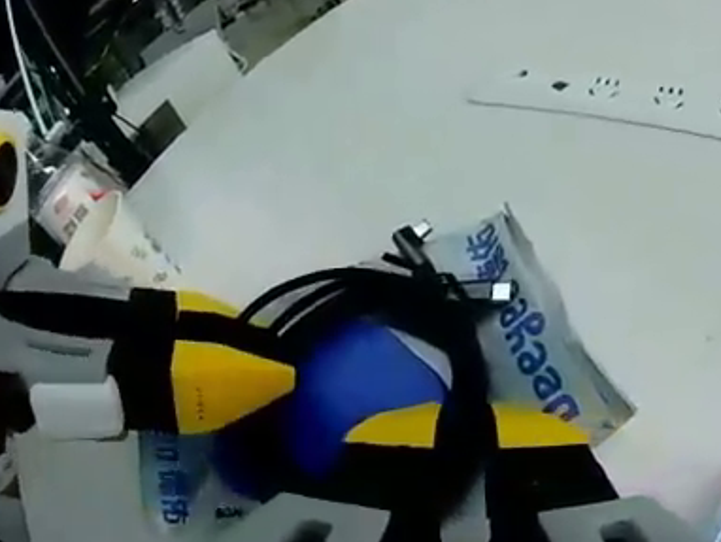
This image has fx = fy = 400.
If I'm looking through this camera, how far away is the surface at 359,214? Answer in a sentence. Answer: Along the camera's viewing axis, the surface at 359,214 is 0.222 meters out.
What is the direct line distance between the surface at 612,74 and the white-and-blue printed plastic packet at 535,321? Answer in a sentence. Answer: The Euclidean distance from the surface at 612,74 to the white-and-blue printed plastic packet at 535,321 measures 0.189 meters.
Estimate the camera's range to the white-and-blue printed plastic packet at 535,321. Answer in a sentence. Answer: Measured from the camera, the white-and-blue printed plastic packet at 535,321 is 0.116 meters away.
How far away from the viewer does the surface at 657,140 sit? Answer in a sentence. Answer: Relative to the camera, the surface at 657,140 sits at a depth of 0.150 meters.
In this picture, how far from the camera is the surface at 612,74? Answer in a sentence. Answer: From the lens, the surface at 612,74 is about 0.192 meters away.
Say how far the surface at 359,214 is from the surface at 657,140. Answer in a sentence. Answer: A straight line from the surface at 359,214 to the surface at 657,140 would be 0.167 meters long.
